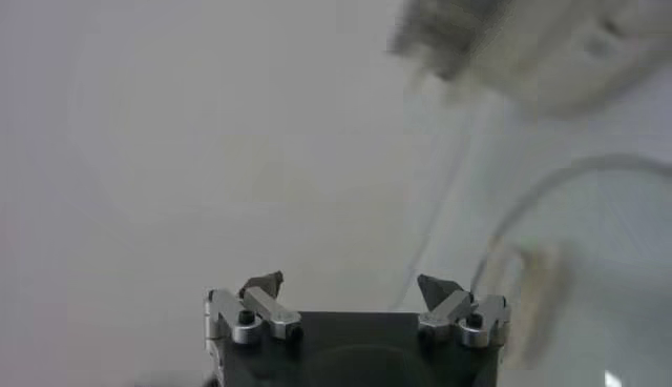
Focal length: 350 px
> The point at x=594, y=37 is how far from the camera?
28.4 centimeters
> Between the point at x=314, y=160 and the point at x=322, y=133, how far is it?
5.5 centimeters
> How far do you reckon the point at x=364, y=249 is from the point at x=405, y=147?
21.4 centimeters
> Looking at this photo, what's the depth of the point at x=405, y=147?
67.1 centimeters
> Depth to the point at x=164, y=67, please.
64.9 centimeters
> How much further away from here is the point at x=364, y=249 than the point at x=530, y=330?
33.1 centimeters
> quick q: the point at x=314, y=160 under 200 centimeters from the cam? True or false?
True
